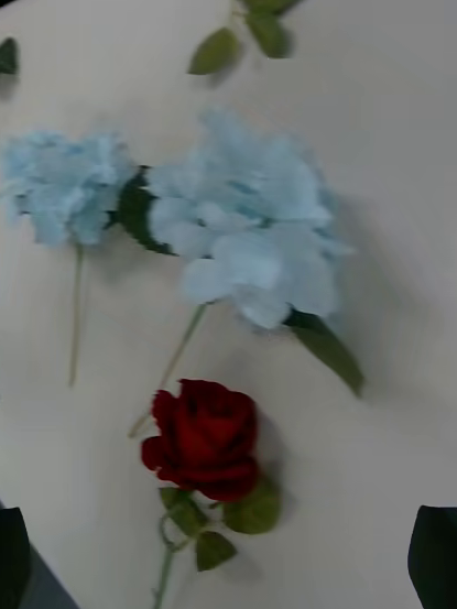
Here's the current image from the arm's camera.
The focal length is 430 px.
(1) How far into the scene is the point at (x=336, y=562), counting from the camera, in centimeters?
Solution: 28.7 centimeters
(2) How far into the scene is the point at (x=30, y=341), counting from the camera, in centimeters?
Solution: 57.1 centimeters
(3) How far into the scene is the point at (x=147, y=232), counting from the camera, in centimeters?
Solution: 28.2 centimeters
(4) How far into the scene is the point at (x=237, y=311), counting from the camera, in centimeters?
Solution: 34.6 centimeters
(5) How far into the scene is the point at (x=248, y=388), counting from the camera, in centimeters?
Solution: 33.7 centimeters
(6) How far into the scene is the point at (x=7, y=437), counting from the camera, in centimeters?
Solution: 61.5 centimeters
